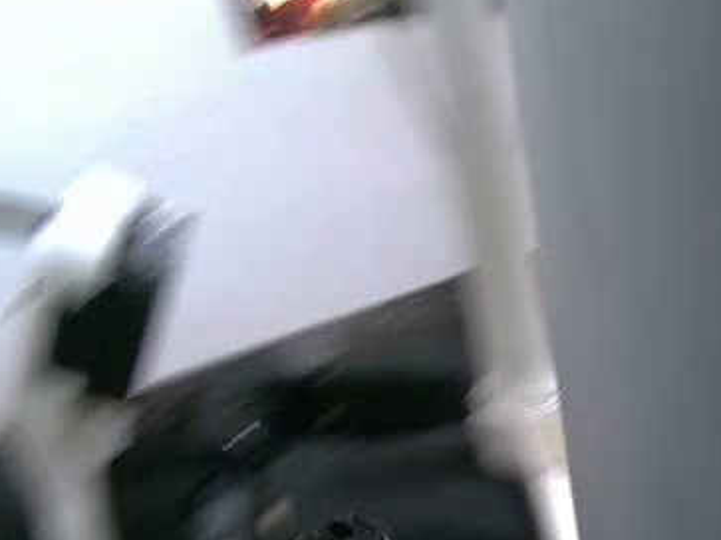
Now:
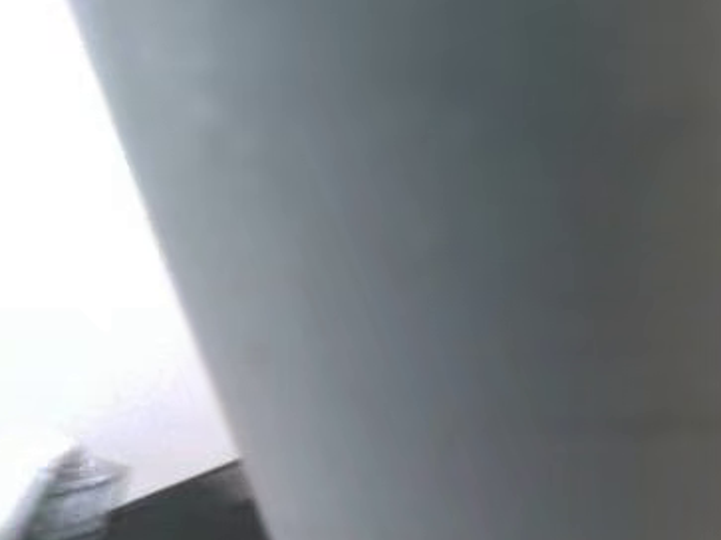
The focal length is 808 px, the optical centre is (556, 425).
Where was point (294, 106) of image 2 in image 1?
out of view
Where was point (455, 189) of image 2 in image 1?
out of view
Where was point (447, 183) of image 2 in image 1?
out of view
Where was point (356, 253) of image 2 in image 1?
out of view
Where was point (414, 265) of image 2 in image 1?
out of view
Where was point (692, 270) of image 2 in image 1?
out of view
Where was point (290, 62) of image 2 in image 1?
out of view
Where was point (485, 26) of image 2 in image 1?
out of view
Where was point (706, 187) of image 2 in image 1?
out of view
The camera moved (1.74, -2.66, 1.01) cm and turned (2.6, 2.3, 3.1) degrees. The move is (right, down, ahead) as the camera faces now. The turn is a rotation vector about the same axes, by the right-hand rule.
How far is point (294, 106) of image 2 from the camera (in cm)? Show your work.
In image 1: out of view, so can't triangulate
Estimated depth: about 4.7 cm
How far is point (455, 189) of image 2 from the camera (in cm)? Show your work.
In image 1: out of view, so can't triangulate
Estimated depth: about 4.8 cm
